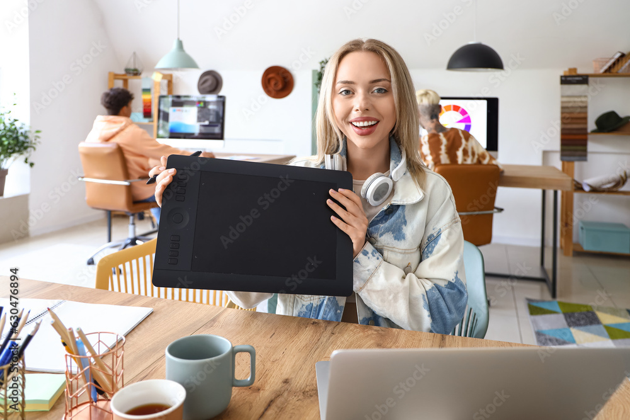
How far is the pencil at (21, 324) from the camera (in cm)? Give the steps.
Edges: (23, 309), (11, 339)
Actual span across the view ≈ 4.1 cm
Apparent span = √((23 − 11)² + (339 − 309)²) = 32 px
Focal length ≈ 490 px
Depth = focal length × actual span / apparent span = 490 × 4.1 / 32 = 62.8 cm
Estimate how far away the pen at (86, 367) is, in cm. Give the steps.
Edges: (79, 339), (95, 401)
Actual span across the view ≈ 8.6 cm
Apparent span = √((95 − 79)² + (401 − 339)²) = 64 px
Depth = focal length × actual span / apparent span = 490 × 8.6 / 64 = 65.8 cm
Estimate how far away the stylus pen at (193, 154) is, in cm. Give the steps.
Edges: (146, 183), (201, 150)
Actual span across the view ≈ 12.5 cm
Apparent span = √((201 − 146)² + (183 − 150)²) = 64 px
Depth = focal length × actual span / apparent span = 490 × 12.5 / 64 = 95.7 cm
